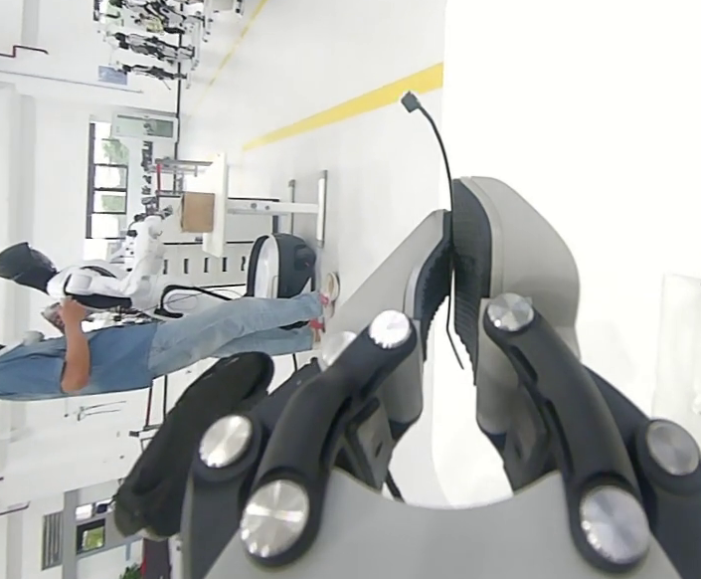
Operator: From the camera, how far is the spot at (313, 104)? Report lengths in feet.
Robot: 9.6 ft
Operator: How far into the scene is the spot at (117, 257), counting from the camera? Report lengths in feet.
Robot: 9.2 ft
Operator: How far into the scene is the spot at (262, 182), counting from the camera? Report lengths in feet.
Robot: 13.4 ft
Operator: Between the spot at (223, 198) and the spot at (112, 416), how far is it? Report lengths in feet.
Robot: 15.1 ft
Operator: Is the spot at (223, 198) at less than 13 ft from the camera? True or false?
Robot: true
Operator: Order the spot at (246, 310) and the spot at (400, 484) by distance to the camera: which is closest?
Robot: the spot at (400, 484)
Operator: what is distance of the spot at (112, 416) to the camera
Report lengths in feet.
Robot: 20.9 ft
